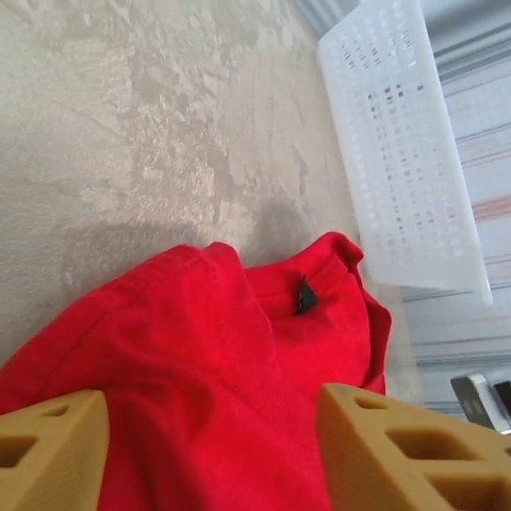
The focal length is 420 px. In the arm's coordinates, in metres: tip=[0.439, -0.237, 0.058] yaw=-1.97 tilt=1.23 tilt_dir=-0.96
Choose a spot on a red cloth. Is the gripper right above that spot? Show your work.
Red cloth: at (218, 373)
Spot straight below the gripper: (146, 408)
Error right in the image ≈ 0.028 m
Error up in the image ≈ 0.013 m
Image right, in the arm's axes = (cos(yaw), sin(yaw)) = (cos(-1.97), sin(-1.97)) = (-0.389, -0.921)
Image up, in the arm's axes = (-sin(yaw), cos(yaw)) = (0.921, -0.389)
Move = error right · image right + error up · image up = 0.028 · (-0.389, -0.921) + 0.013 · (0.921, -0.389) = (0.001, -0.031) m
Target = tip + move = (0.439, -0.237) + (0.001, -0.031) = (0.440, -0.268) m
Length of the move = √(0.001² + (-0.031)²) = 0.031 m
Lined up (within 0.02 m)? 0.031 ≥ 0.02, so no
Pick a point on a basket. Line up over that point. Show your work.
Basket: at (400, 139)
Spot straight below the gripper: (146, 408)
Error right in the image ≈ 0.273 m
Error up in the image ≈ 0.266 m
Image right, in the arm's axes = (cos(yaw), sin(yaw)) = (cos(-1.97), sin(-1.97)) = (-0.389, -0.921)
Image up, in the arm's axes = (-sin(yaw), cos(yaw)) = (0.921, -0.389)
Move = error right · image right + error up · image up = 0.273 · (-0.389, -0.921) + 0.266 · (0.921, -0.389) = (0.139, -0.355) m
Target = tip + move = (0.439, -0.237) + (0.139, -0.355) = (0.578, -0.592) m
Length of the move = √(0.139² + (-0.355)²) = 0.381 m
Already lined up (within 0.02 m)? 0.381 ≥ 0.02, so no
